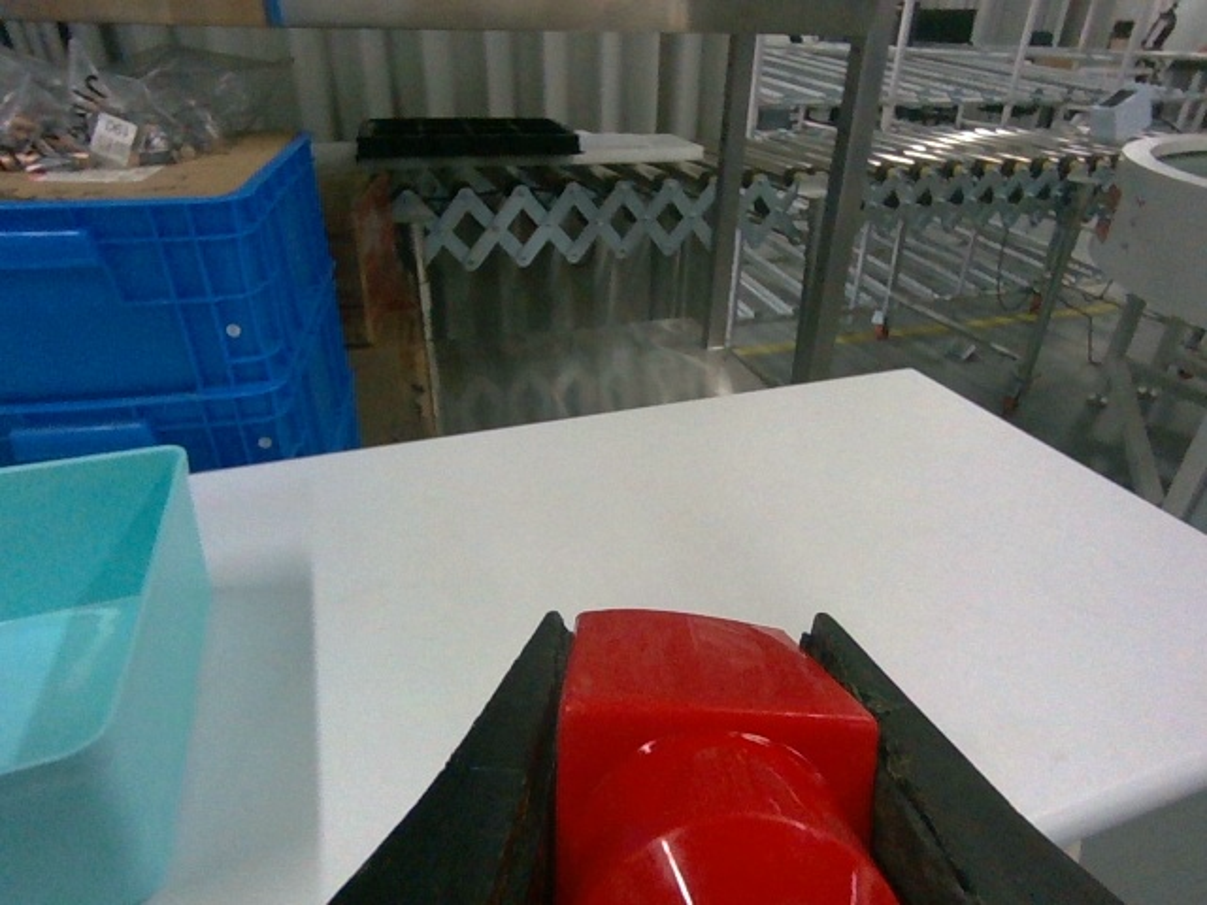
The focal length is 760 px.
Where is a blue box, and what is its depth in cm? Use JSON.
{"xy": [102, 566], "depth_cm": 46.7}
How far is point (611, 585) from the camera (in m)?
0.52
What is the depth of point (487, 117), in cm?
188.0
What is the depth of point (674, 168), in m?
1.76
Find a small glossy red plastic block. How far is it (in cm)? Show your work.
Pixel: (719, 758)
Opposite edges: (559, 757), (876, 757)
Span in pixels = 876 − 559 = 317 px
Physical span ≈ 3.2 cm
Distance = focal length × physical span / span in pixels = 760 × 3.2 / 317 = 7.7 cm
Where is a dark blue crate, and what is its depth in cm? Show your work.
Pixel: (140, 296)
Opposite edges: (142, 201), (176, 390)
Span in pixels = √((176 − 142)² + (390 − 201)²) = 192 px
Physical span ≈ 15.5 cm
Distance = focal length × physical span / span in pixels = 760 × 15.5 / 192 = 61.4 cm
